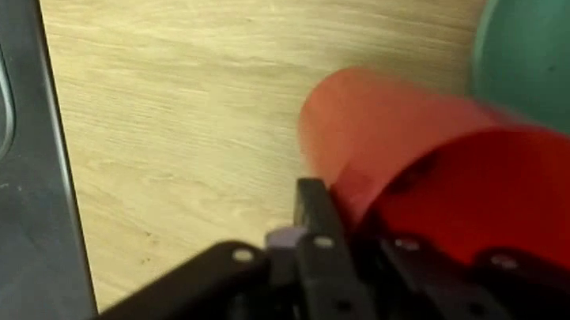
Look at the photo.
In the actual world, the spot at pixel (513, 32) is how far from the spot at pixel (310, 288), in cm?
Around 18.5 cm.
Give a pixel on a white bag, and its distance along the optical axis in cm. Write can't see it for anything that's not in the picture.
can't see it
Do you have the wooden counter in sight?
Yes.
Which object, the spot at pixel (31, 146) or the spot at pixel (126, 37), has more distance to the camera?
The spot at pixel (31, 146).
